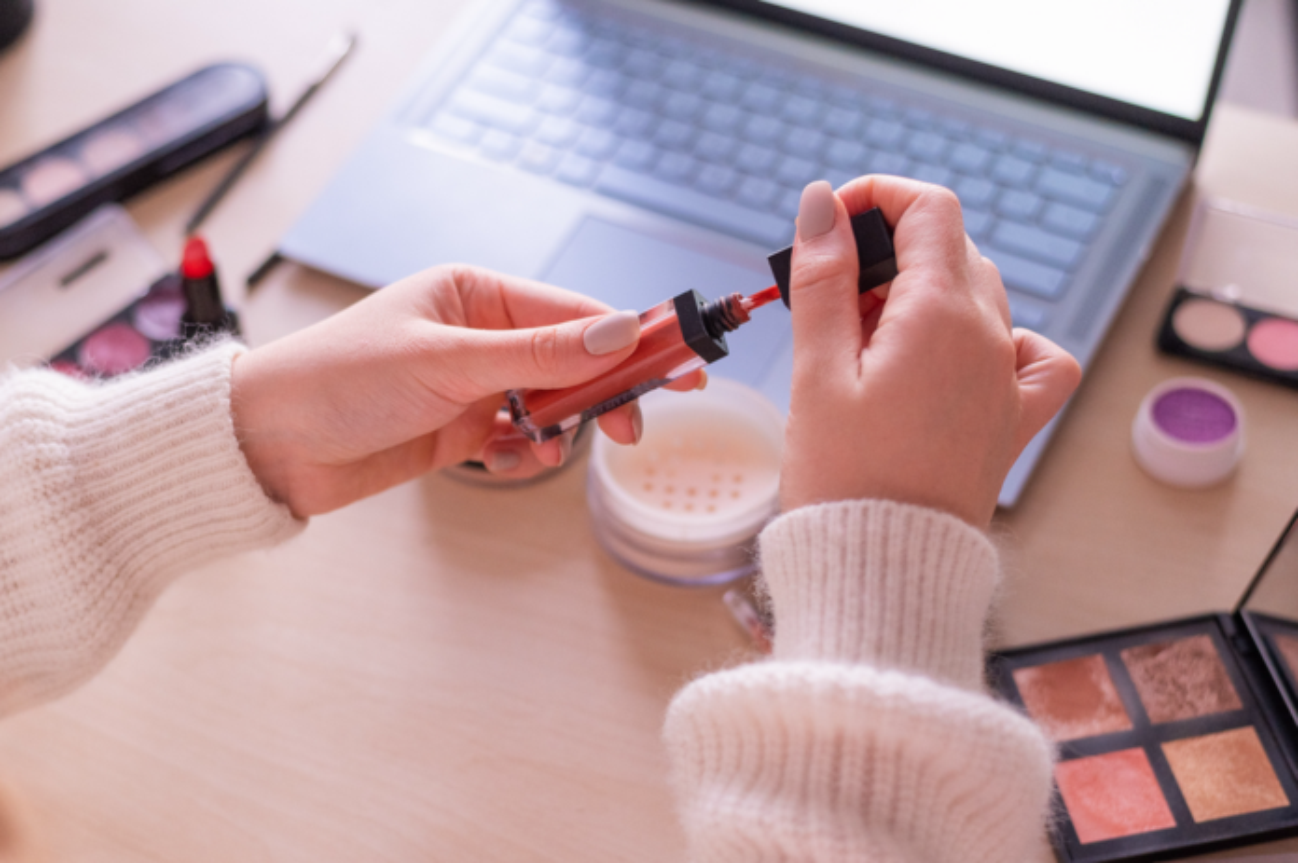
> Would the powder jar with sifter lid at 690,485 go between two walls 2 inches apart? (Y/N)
N
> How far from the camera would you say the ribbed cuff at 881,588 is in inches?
18.1 inches
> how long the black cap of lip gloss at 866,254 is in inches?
1.4 inches
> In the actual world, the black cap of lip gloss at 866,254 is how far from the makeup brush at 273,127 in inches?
13.1 inches
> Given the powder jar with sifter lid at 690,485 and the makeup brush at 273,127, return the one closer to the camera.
The powder jar with sifter lid
